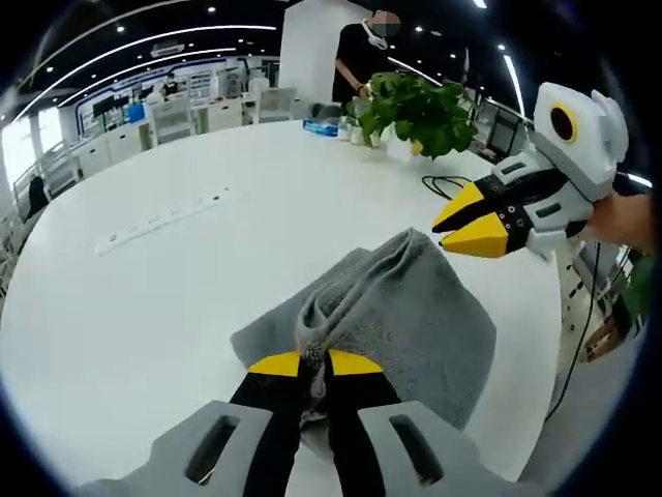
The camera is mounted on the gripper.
[INFO] camera-to-point (236,326) distance: 7 inches
[INFO] farther one between the blue pack at (320,125) and the potted plant at (420,98): the blue pack
[INFO] camera range to the white table at (155,301): 7 inches
[INFO] point (281,151) camera range: 21 inches
